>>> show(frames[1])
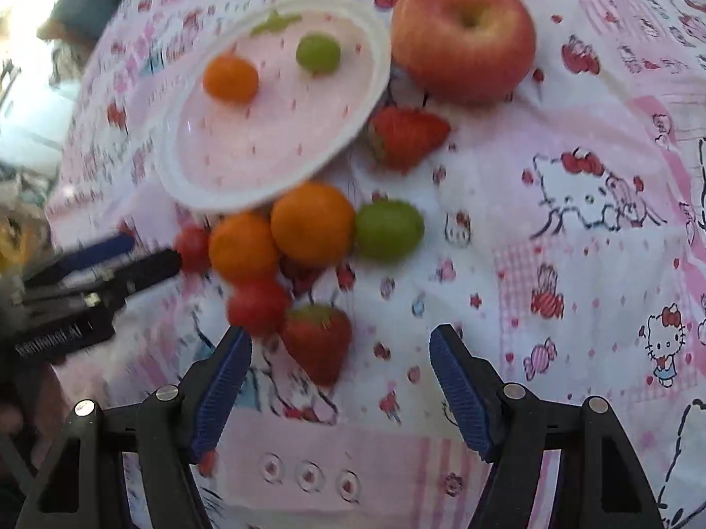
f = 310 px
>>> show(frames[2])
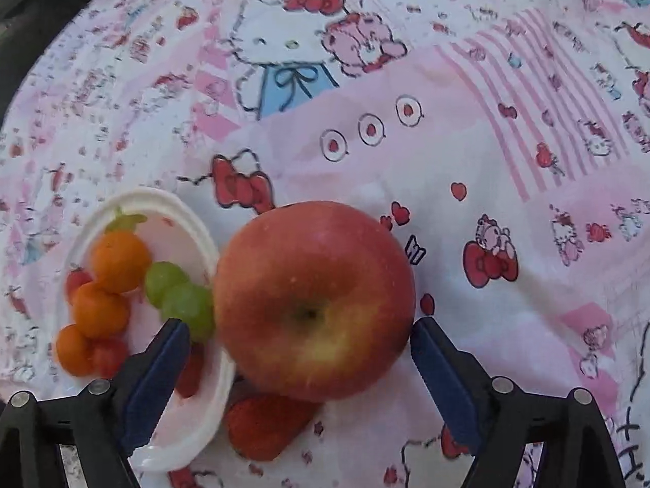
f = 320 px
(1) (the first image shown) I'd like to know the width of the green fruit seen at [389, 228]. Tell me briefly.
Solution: My estimate is 3.2 centimetres.
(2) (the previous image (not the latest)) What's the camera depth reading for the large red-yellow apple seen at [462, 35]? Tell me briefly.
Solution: It's about 11.3 centimetres away.
